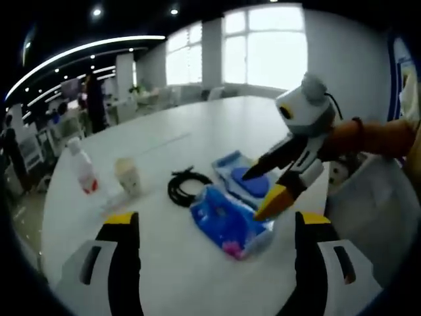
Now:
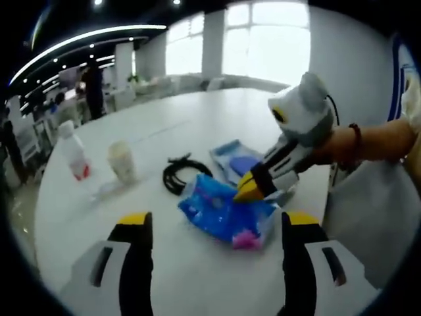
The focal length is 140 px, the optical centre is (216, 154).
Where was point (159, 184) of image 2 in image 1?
[164, 196]
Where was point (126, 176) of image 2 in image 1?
[133, 189]
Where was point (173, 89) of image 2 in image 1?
[174, 100]
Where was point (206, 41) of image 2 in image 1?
[205, 50]
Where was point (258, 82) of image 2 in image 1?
[258, 89]
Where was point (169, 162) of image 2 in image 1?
[173, 175]
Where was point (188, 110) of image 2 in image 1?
[190, 122]
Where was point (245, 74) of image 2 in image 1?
[244, 82]
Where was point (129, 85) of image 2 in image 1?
[131, 96]
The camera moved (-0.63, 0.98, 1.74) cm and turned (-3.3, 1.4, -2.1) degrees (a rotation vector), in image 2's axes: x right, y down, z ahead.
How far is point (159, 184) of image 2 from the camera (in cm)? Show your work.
Match in image 1: (164, 196)
Lens distortion: too large to triangulate
Depth by eye ≈ 28.0 cm
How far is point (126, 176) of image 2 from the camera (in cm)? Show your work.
Match in image 1: (133, 189)
Lens distortion: too large to triangulate
Depth by eye ≈ 25.4 cm
